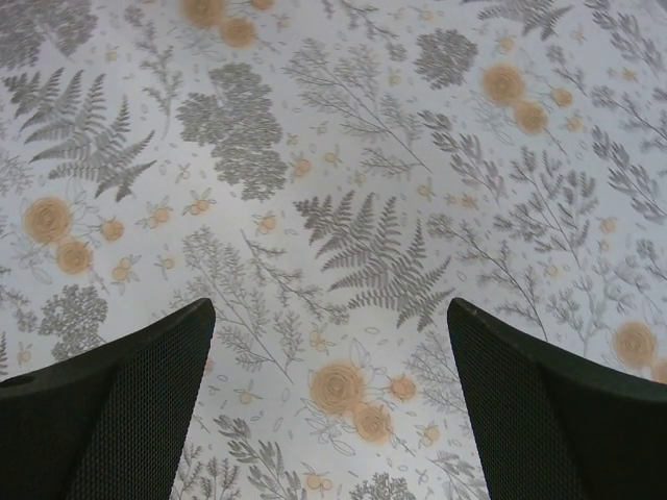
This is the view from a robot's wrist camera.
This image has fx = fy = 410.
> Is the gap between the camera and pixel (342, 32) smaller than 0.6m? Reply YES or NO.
YES.
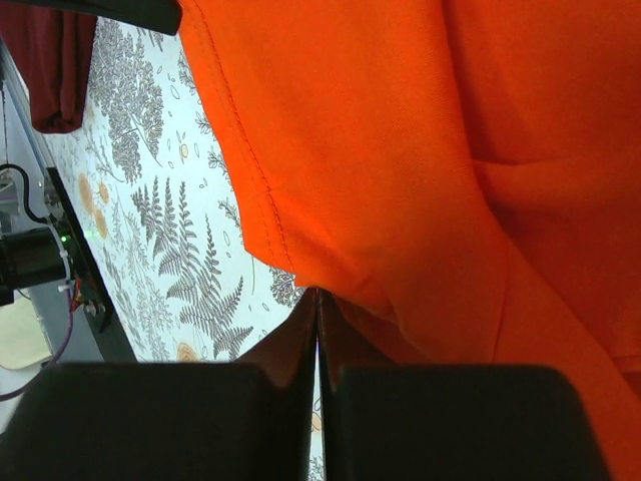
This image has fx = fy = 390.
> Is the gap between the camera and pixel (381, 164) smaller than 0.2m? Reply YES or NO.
YES.
